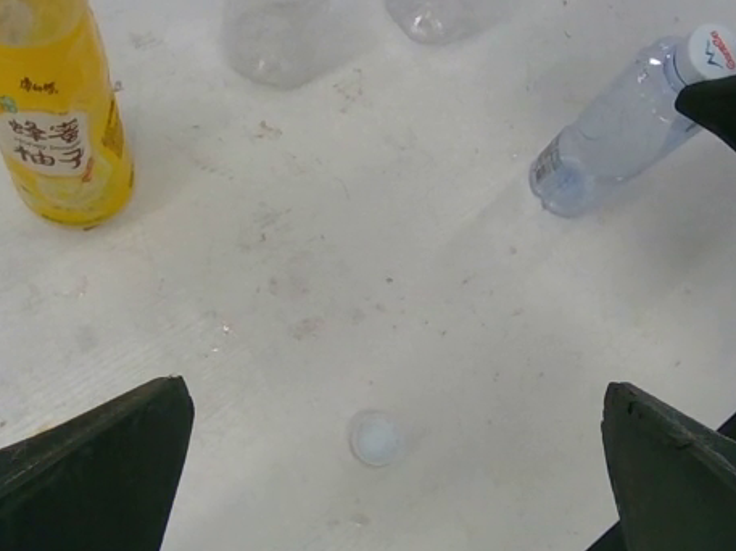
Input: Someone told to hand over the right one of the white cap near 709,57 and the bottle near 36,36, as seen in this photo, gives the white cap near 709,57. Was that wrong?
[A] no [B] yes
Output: A
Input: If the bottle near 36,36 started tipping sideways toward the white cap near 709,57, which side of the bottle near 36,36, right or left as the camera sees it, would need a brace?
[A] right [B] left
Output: A
